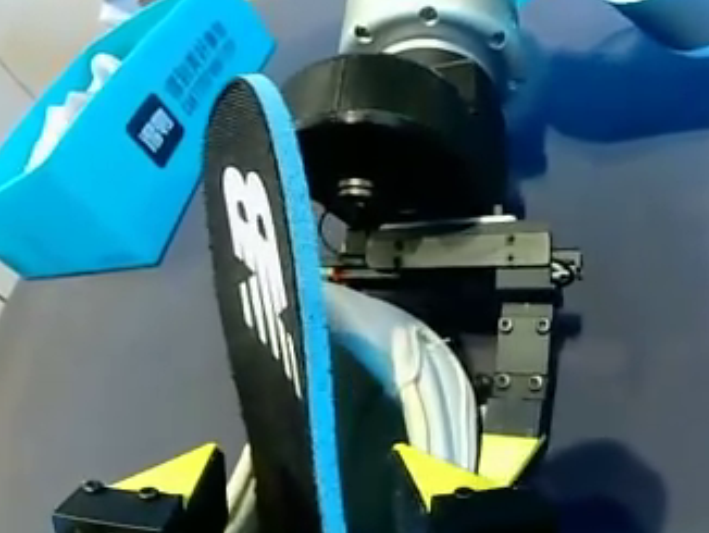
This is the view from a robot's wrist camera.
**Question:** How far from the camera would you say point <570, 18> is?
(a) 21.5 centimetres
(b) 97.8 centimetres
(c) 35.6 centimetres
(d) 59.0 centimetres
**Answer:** c

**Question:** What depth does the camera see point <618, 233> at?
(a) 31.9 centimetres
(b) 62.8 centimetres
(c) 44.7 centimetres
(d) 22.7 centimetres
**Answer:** d

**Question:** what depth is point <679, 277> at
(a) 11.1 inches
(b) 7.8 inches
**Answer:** b

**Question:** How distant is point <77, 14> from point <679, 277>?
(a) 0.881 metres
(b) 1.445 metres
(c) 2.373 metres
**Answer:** c

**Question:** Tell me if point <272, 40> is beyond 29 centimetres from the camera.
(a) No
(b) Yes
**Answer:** b

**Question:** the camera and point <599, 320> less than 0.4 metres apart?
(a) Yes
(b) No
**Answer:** a

